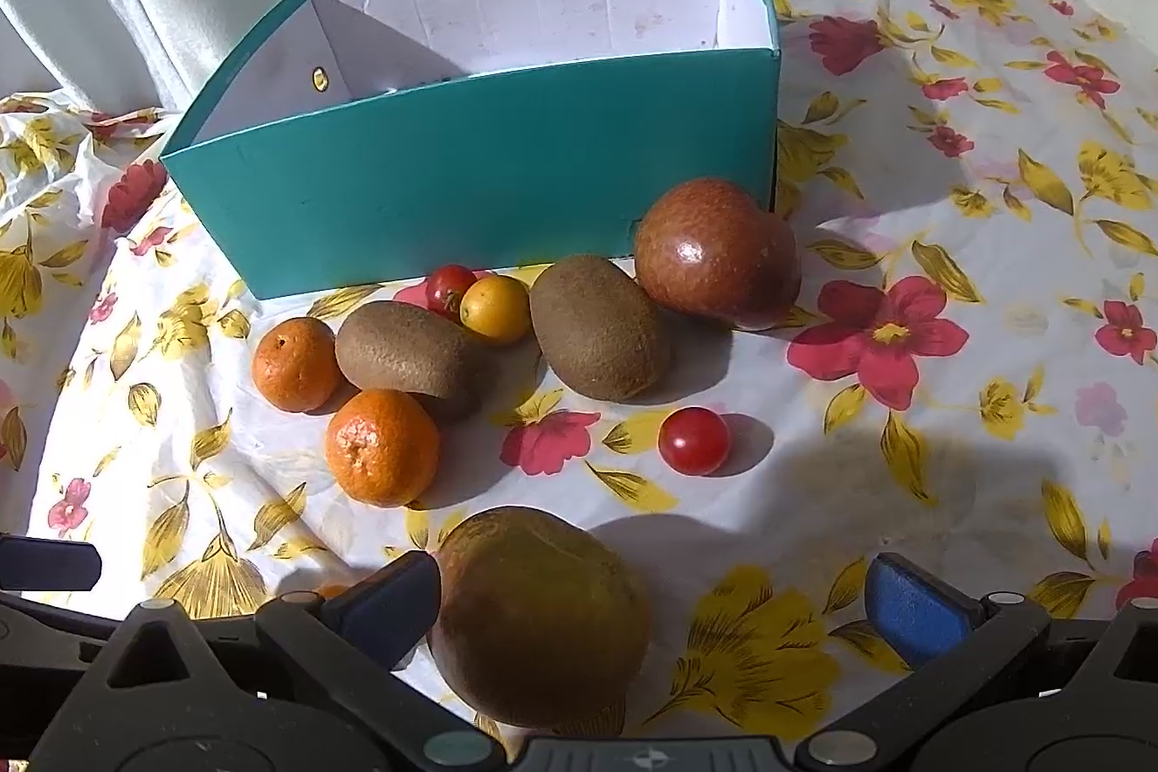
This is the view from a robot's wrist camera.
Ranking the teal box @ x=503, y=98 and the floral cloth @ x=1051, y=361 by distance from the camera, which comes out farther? the floral cloth
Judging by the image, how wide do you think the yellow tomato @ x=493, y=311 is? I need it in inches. 1.2 inches
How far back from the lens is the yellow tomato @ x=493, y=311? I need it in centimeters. 26.6 centimeters
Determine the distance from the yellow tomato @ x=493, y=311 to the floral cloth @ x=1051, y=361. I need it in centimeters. 25.3 centimeters
